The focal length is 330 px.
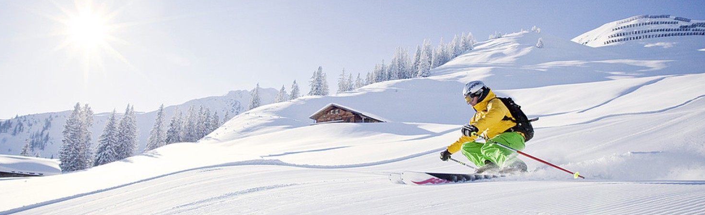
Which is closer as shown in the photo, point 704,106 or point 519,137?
point 519,137

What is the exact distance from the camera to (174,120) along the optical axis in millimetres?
56899

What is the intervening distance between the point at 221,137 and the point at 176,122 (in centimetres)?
2538

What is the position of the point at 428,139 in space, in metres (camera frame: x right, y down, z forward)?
(3.29, 1.41, 14.54)

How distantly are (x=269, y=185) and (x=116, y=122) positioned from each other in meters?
49.5

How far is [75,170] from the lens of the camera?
40.0 m

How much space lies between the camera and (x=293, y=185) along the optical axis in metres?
5.41

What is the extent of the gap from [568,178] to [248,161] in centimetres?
840

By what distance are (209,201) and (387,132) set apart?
22.2m

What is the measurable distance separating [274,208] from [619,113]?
46.6 ft

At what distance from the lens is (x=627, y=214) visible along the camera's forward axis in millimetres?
2192

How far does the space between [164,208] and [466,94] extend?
16.5 feet

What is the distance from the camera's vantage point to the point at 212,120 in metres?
63.0

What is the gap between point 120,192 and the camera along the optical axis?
739 centimetres

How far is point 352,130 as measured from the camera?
27.7 metres

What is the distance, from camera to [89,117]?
179 feet

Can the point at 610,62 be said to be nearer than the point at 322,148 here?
No

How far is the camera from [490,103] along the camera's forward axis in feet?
17.2

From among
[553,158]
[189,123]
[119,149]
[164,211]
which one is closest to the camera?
[164,211]

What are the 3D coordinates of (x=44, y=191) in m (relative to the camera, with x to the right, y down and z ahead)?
(-10.09, 2.74, 10.55)

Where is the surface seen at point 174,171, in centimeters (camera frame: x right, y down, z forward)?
(-526, 188, 958)

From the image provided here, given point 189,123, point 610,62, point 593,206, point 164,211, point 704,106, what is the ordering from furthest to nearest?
point 610,62
point 189,123
point 704,106
point 164,211
point 593,206

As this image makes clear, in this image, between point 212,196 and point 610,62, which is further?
point 610,62
